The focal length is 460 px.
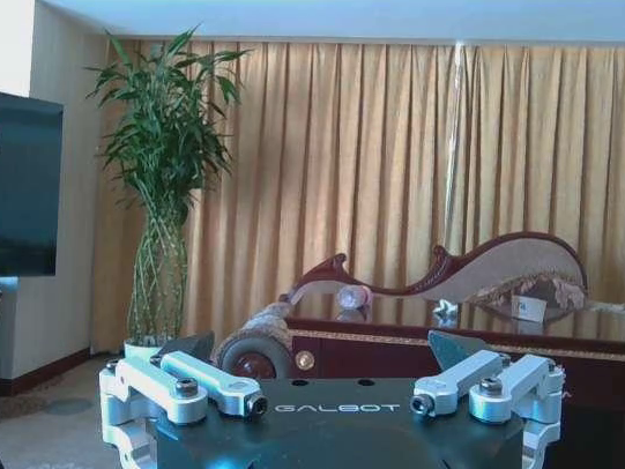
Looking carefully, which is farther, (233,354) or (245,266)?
(245,266)

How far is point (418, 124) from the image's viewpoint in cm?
311.2

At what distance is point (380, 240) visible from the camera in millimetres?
3137

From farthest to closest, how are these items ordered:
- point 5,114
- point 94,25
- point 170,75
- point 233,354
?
1. point 94,25
2. point 170,75
3. point 5,114
4. point 233,354

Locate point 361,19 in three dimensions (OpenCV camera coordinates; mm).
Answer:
(285, -1271, 2671)

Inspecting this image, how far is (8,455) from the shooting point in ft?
6.061

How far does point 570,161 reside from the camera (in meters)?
3.056

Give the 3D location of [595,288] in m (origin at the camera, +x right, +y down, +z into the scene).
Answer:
(1.882, 0.358, 3.047)

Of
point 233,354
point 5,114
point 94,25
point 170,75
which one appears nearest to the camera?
point 233,354

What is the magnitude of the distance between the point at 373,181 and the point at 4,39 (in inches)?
93.52

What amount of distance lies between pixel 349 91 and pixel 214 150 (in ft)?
3.710

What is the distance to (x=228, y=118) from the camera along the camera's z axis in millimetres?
3191

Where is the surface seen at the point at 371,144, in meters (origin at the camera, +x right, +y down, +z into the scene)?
(0.403, -0.616, 3.132)

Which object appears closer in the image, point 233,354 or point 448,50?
point 233,354

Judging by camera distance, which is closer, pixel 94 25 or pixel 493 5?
pixel 493 5

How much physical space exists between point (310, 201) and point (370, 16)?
4.002ft

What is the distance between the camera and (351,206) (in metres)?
3.144

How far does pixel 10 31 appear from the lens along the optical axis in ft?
8.204

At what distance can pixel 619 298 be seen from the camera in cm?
299.2

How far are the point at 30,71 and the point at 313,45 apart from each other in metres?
1.779

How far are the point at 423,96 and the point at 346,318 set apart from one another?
243.6cm

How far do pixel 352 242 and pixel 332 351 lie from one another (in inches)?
84.07

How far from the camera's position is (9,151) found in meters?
2.235
